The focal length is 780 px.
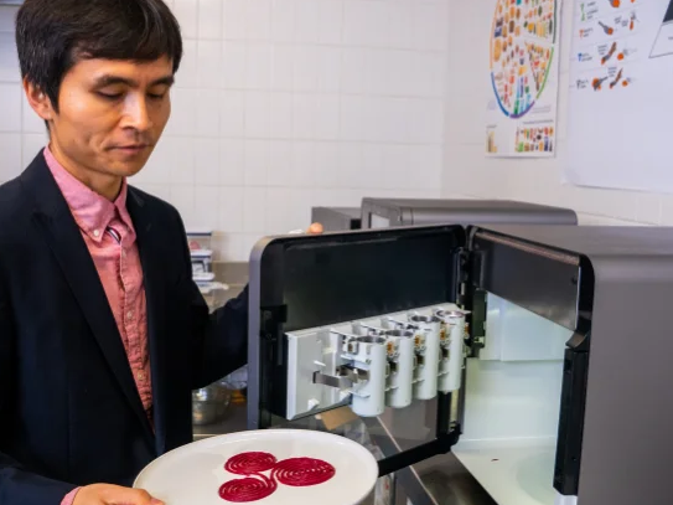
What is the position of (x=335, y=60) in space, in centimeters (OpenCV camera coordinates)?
(0, -68, 277)

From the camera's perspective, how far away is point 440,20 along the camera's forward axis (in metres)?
2.80

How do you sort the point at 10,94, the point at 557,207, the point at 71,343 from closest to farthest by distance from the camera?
the point at 71,343 → the point at 557,207 → the point at 10,94

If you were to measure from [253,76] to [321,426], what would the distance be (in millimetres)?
1930

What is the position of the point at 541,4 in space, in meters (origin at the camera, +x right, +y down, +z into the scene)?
(0.51, -0.61, 1.91)

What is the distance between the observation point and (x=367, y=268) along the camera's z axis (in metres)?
1.03

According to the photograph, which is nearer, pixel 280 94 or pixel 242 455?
pixel 242 455

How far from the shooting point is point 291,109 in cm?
277

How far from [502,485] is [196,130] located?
1.95 metres

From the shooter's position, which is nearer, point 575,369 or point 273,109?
point 575,369

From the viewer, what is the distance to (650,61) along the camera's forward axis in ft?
4.64

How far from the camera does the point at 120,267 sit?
42.3 inches

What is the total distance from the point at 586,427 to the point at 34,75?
748 millimetres

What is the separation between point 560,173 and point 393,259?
34.9 inches

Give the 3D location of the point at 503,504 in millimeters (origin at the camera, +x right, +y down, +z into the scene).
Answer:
(226, 340, 1047)

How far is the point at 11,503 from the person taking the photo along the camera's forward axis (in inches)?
31.2

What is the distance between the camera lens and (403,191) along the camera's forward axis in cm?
285

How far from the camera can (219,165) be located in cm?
276

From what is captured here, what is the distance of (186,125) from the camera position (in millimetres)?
2735

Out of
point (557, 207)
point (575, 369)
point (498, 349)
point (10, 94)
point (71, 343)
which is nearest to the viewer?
point (575, 369)

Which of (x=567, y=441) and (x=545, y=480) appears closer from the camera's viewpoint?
(x=567, y=441)

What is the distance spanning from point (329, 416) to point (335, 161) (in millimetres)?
1856

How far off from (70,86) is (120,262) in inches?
10.0
